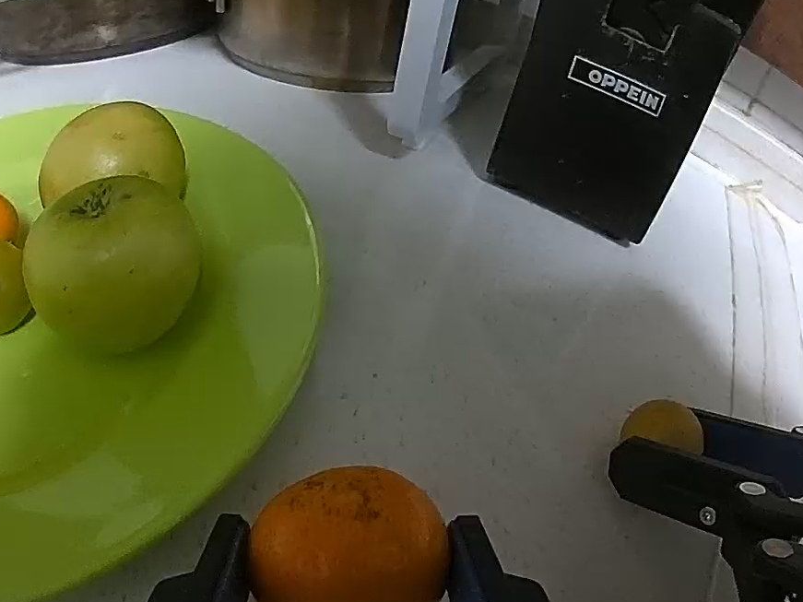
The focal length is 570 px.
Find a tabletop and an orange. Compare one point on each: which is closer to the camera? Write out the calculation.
Tabletop: pixel (539, 360), depth ≈ 18.6 cm
Orange: pixel (350, 558), depth ≈ 9.7 cm
Comparison: 9.7 < 18.6
Answer: orange
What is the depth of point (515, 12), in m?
0.296
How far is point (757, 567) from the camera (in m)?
0.082
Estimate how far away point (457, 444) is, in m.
0.162
